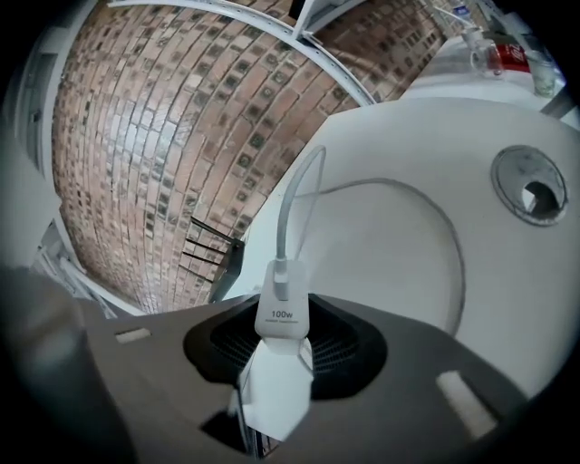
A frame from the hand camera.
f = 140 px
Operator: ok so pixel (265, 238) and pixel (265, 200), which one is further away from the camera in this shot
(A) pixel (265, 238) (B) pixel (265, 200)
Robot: B
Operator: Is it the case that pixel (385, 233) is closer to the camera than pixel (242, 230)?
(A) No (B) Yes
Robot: B
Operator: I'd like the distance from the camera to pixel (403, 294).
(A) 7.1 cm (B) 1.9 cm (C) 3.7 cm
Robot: A
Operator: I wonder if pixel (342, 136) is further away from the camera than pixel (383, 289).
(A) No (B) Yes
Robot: B
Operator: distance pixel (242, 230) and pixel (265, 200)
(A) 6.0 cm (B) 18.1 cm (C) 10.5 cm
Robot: B
